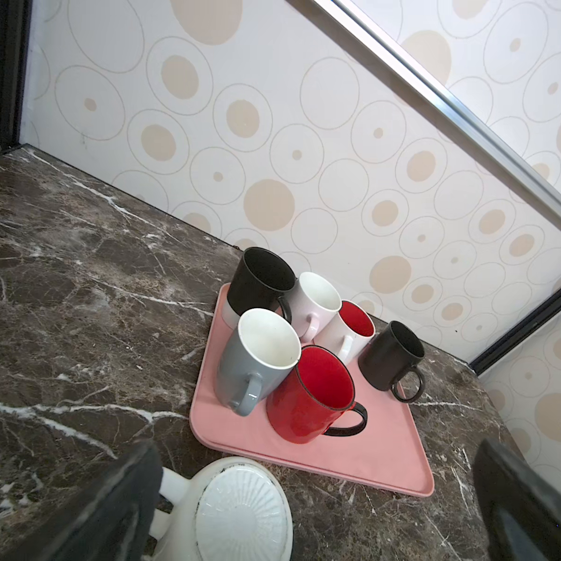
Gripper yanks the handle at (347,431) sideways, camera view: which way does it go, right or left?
left
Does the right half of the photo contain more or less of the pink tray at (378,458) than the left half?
more
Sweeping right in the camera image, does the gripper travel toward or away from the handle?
toward
